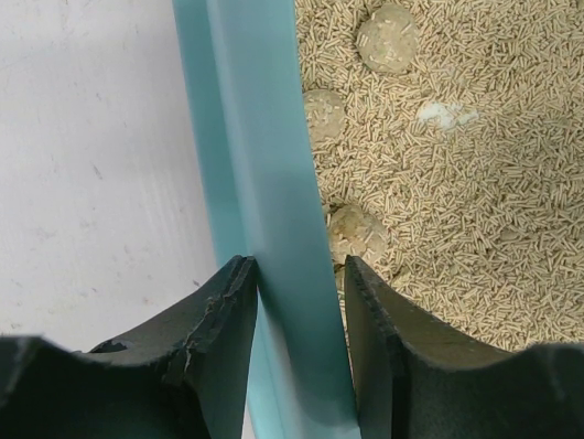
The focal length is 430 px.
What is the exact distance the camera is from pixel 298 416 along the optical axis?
4.56 inches

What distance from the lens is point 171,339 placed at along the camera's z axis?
0.078m

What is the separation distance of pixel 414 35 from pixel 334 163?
0.078m

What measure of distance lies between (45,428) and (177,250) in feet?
0.794

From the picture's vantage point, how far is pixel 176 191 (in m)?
0.265

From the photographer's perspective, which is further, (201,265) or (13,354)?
(201,265)

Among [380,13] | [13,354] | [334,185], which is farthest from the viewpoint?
[334,185]

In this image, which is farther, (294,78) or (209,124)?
(209,124)

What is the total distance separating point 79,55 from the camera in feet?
0.813

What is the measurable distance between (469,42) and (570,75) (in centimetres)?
6.2

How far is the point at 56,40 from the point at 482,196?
0.858 ft

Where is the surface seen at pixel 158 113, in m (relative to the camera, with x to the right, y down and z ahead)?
(-0.079, -0.063, 0.255)

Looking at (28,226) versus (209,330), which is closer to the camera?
(209,330)

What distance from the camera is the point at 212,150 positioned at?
0.253 m

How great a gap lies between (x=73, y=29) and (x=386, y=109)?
0.603ft

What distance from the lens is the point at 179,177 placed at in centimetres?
26.3

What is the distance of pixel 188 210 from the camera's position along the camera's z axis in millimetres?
267

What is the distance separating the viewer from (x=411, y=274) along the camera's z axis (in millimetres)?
257

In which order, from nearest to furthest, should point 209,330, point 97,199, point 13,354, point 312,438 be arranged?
1. point 13,354
2. point 209,330
3. point 312,438
4. point 97,199

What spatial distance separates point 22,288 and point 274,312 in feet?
0.766

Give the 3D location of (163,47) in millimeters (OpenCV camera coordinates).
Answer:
(-74, -99, 247)

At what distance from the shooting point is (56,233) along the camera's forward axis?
0.269 meters

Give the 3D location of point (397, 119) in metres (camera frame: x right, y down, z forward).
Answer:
(0.059, -0.056, 0.241)
